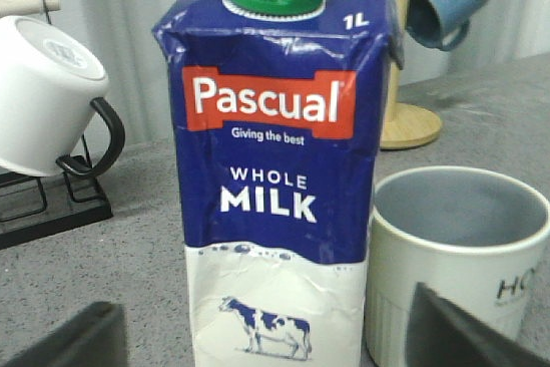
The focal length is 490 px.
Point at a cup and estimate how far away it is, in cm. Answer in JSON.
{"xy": [35, 87], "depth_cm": 34.1}
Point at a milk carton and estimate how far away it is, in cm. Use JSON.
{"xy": [278, 94], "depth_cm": 15.3}
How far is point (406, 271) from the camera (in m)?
0.215
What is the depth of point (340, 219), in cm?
16.9
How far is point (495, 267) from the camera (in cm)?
20.5
